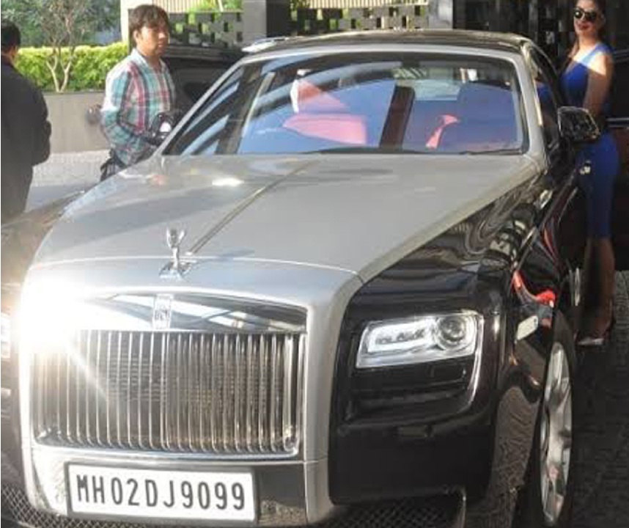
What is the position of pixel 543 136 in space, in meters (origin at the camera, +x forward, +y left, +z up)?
(4.88, -0.94, 0.52)

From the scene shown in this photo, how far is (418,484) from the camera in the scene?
319 centimetres

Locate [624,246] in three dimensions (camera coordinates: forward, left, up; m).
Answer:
(6.51, -1.70, 0.10)

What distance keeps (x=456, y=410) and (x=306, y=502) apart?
470 mm

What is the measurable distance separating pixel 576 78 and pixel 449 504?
3.79 m

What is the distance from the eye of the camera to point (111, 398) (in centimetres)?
333

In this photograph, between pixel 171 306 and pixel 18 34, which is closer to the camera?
pixel 171 306

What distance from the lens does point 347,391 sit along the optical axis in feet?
10.5

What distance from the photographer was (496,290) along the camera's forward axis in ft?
11.0

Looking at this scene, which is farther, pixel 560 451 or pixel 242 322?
pixel 560 451

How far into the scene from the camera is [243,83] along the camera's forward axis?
5535mm

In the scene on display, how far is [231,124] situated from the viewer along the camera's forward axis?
17.4 feet

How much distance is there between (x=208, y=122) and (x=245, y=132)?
222 millimetres

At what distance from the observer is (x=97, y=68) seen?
20281 millimetres

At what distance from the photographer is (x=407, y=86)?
5168mm

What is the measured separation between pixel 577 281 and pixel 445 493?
5.74 ft

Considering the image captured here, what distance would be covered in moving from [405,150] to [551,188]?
644 mm

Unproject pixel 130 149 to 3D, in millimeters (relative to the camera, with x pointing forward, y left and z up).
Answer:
(6762, 1042, 651)

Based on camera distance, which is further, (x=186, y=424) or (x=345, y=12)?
(x=345, y=12)

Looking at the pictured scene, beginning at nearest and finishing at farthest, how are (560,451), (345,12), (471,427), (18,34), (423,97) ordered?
(471,427) → (560,451) → (423,97) → (18,34) → (345,12)

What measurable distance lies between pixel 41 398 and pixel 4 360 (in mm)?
198

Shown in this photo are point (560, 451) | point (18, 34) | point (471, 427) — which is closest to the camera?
point (471, 427)

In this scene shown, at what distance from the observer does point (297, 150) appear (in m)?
4.93
